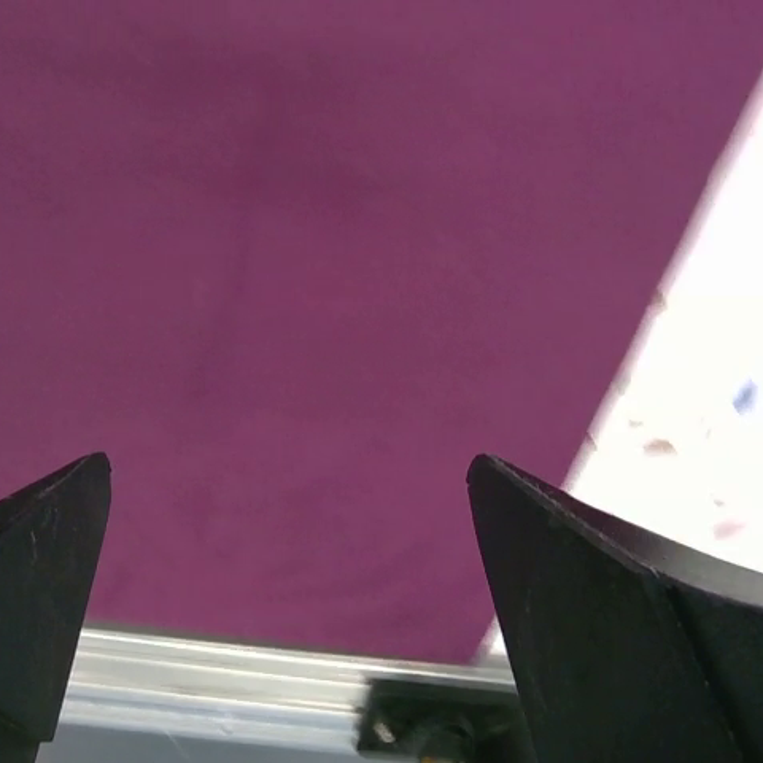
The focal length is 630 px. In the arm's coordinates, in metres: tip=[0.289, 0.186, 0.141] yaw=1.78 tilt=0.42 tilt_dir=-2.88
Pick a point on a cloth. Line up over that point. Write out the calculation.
Cloth: pixel (293, 255)
Spot straight below the gripper: (298, 298)
Gap right in the image ≈ -0.002 m
Gap up in the image ≈ 0.019 m
Image right, in the arm's axes = (cos(yaw), sin(yaw)) = (cos(1.78), sin(1.78)) = (-0.208, 0.978)
Image up, in the arm's axes = (-sin(yaw), cos(yaw)) = (-0.978, -0.208)
Move = gap right × image right + gap up × image up = -0.002 × (-0.208, 0.978) + 0.019 × (-0.978, -0.208) = (-0.018, -0.006) m
New position = tip + move = (0.289, 0.186) + (-0.018, -0.006) = (0.271, 0.180) m
Distance to move = √((-0.018)² + (-0.006)²) = 0.019 m
Lined up already (within 0.02 m)? 0.019 < 0.02, so yes
